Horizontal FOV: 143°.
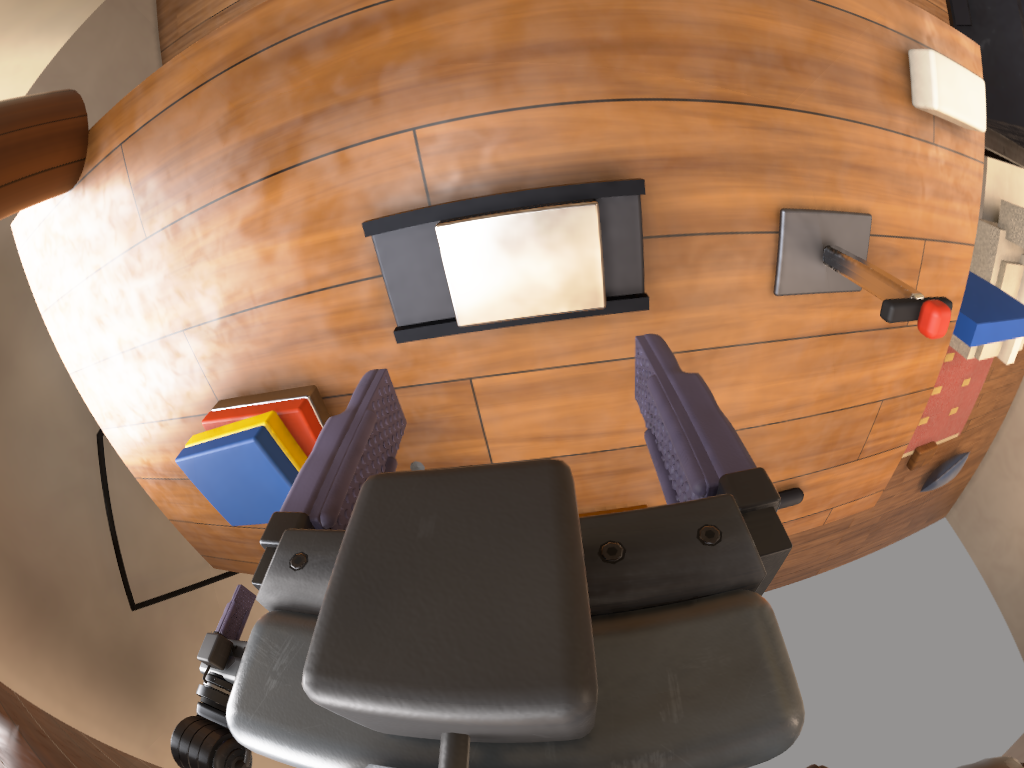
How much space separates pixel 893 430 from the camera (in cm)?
45.4

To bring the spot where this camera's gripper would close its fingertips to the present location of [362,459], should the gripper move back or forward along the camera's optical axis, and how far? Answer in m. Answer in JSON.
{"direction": "back", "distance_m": 0.035}

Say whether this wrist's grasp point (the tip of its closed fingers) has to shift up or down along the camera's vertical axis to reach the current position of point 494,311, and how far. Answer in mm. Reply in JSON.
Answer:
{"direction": "up", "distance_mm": 56}

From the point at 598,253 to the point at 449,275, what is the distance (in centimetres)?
11.3

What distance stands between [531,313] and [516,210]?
0.081 metres

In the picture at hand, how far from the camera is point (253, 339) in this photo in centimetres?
38.1

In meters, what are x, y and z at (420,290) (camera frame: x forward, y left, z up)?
(0.333, 0.077, 0.079)

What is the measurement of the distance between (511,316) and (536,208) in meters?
0.087

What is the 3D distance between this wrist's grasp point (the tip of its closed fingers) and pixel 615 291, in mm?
209

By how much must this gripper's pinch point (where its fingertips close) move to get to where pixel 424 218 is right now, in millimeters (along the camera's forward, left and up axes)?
(131, 67, 125)

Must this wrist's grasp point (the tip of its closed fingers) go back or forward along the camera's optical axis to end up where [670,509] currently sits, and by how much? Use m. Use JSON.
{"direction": "back", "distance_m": 0.089}

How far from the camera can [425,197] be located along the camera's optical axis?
0.309m

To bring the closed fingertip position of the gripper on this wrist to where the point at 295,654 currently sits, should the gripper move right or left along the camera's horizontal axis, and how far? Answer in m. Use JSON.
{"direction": "left", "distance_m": 0.037}

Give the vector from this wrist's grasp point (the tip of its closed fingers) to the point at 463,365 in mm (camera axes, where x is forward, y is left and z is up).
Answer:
(240, 48, 17)

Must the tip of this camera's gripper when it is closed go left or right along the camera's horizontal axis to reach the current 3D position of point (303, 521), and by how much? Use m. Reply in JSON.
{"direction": "left", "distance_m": 0.053}

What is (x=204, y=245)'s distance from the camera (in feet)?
1.049

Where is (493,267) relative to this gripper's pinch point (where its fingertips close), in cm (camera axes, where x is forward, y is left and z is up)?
(13.7, 1.4, 8.6)

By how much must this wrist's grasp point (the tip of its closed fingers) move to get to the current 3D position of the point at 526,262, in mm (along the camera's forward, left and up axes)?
(135, -10, 89)

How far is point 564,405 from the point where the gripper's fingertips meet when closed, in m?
0.273

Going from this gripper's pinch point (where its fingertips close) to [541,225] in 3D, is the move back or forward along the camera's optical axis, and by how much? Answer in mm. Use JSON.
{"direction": "forward", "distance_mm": 119}
